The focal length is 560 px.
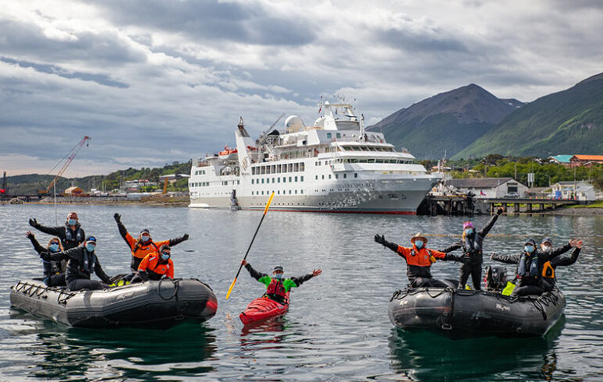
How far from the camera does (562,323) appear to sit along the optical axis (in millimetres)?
15126

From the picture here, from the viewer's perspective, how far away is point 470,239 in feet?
48.3

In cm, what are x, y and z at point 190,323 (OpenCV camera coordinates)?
(-292, 348, 1467)

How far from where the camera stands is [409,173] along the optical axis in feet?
244

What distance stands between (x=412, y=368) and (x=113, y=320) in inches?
283

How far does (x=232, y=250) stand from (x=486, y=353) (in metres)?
23.1

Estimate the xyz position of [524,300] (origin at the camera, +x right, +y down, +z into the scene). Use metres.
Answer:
(5.33, 2.62, 13.32)

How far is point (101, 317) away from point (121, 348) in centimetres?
123

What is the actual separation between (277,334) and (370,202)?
60769 millimetres

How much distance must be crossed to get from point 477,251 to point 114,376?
30.9 ft

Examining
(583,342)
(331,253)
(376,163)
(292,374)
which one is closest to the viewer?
(292,374)

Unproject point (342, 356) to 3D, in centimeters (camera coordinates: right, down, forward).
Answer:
(91, 363, 1222)

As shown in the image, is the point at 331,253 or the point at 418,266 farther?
the point at 331,253

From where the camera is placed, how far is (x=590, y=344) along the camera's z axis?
13.2 m

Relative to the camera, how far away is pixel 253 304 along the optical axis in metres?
15.7

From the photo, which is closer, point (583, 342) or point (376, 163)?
point (583, 342)

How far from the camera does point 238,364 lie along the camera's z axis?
11730mm

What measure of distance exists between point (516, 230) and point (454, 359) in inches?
1657

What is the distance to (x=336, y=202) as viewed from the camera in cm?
7703

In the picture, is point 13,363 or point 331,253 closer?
point 13,363

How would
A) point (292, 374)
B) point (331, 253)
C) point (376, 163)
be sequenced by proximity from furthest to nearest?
point (376, 163) > point (331, 253) > point (292, 374)

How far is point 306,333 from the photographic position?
1425cm

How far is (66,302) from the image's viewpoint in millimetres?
14207
